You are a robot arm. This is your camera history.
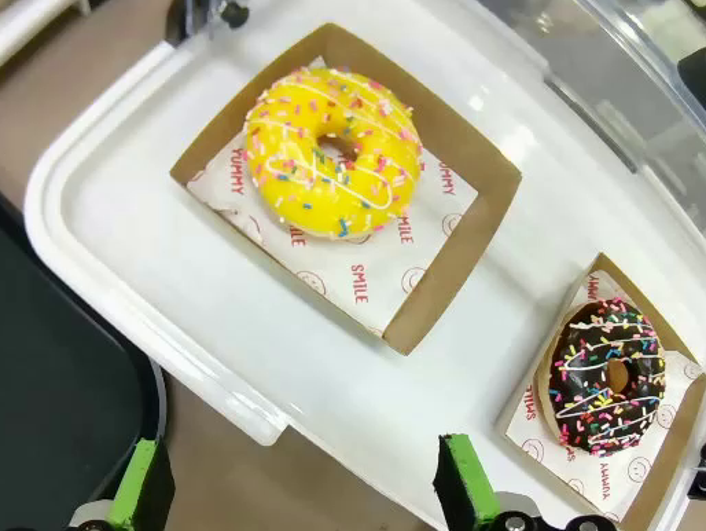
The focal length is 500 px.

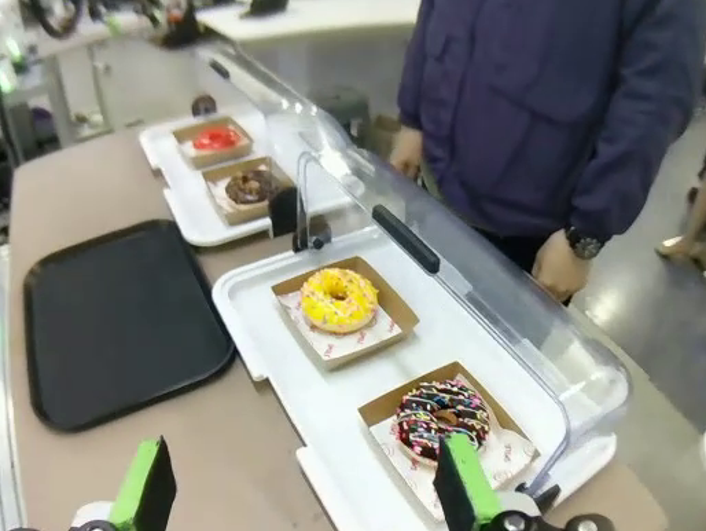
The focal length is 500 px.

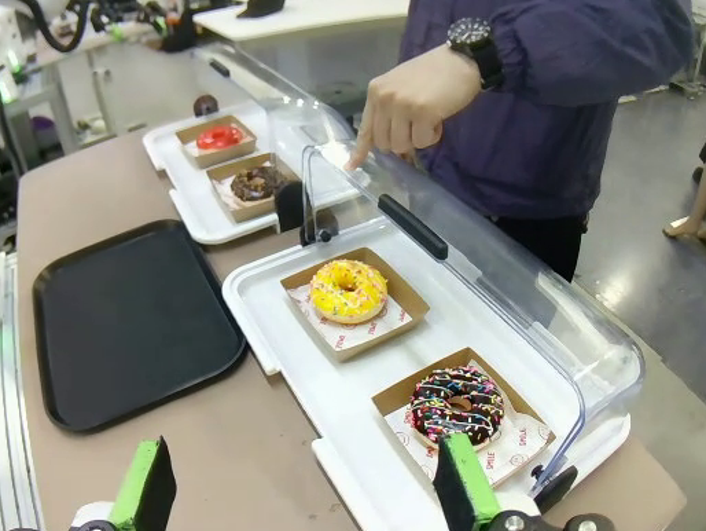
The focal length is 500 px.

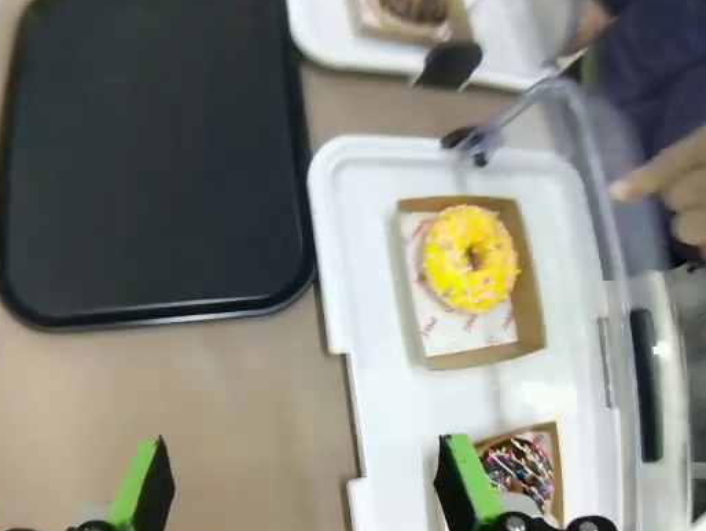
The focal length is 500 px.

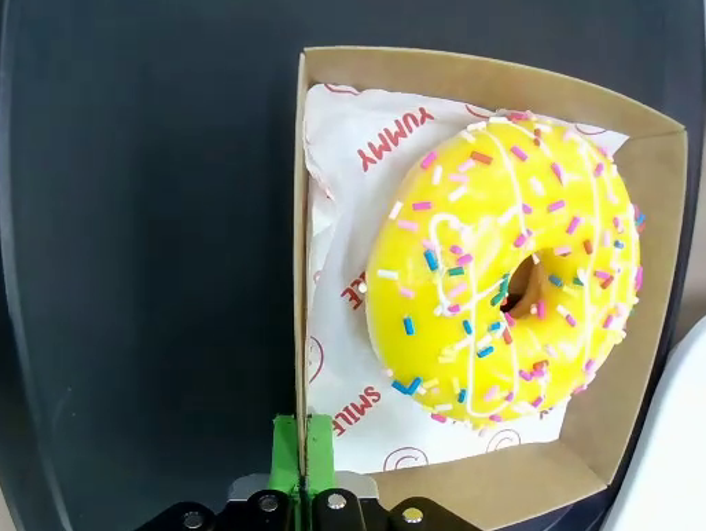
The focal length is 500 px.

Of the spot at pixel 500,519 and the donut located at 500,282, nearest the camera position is the donut located at 500,282.
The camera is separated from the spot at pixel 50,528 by fourteen centimetres.
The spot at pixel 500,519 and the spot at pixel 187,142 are sixteen centimetres apart.
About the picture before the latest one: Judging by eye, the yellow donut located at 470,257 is forty-three centimetres from the camera.
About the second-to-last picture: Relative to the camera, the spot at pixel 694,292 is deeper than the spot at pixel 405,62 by one hundred forty-six centimetres.
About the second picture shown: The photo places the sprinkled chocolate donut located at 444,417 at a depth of forty-seven centimetres.
